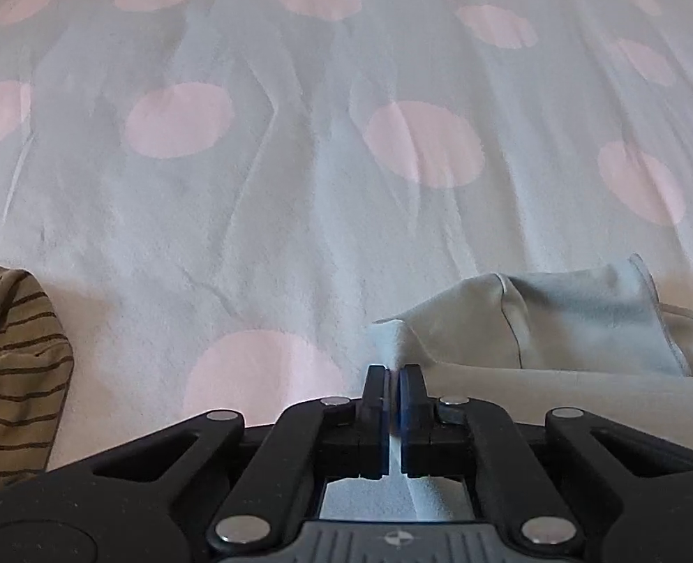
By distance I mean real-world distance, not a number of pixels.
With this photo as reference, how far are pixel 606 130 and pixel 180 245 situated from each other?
0.29 meters

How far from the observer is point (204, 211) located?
0.861 feet

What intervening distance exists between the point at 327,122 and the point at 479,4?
229mm

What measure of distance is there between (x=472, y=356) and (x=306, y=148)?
15.4cm

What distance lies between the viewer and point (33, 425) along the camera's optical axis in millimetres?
189

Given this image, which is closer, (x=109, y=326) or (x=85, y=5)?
(x=109, y=326)

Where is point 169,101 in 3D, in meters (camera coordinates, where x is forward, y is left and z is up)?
(0.308, 0.117, 0.114)

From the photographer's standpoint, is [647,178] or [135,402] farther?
[647,178]

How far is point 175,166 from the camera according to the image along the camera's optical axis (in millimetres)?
278

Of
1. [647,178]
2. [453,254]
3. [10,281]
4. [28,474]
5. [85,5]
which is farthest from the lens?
[85,5]

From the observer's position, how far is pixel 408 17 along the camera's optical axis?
0.38 m

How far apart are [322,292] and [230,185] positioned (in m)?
0.08

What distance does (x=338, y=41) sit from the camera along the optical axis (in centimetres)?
35.3

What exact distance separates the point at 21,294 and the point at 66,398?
0.05 meters

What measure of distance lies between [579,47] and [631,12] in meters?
0.17

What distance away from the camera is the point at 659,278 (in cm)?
26.0

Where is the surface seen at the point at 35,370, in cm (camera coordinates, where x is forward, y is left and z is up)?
(19.6, 13.7, -4.0)

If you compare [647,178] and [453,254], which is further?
[647,178]

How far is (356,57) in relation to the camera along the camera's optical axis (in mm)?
344

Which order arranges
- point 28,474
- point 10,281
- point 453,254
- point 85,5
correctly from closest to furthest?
point 28,474, point 10,281, point 453,254, point 85,5

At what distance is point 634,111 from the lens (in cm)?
34.6

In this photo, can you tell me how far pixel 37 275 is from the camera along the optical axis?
0.772 feet

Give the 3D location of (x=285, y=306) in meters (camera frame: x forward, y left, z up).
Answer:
(0.237, 0.028, -0.012)
